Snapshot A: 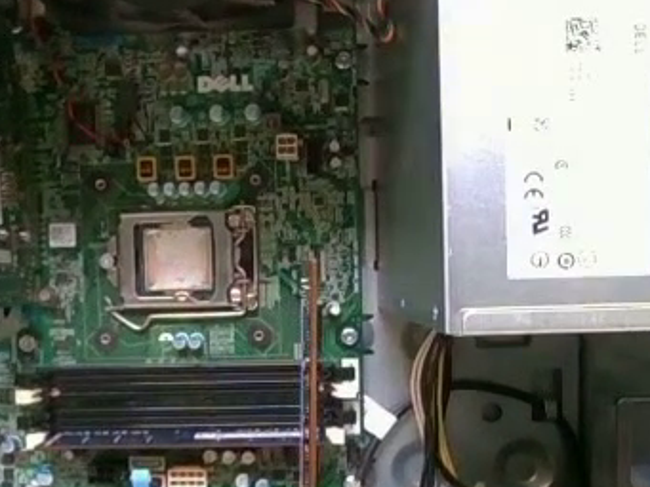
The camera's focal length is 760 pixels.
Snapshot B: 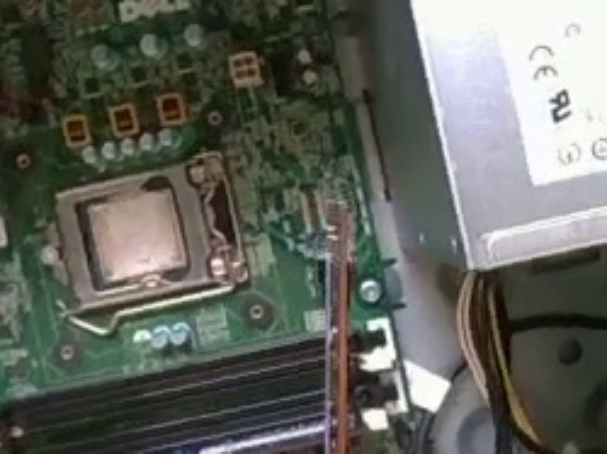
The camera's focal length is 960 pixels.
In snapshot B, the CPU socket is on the left.
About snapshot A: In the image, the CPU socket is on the left.
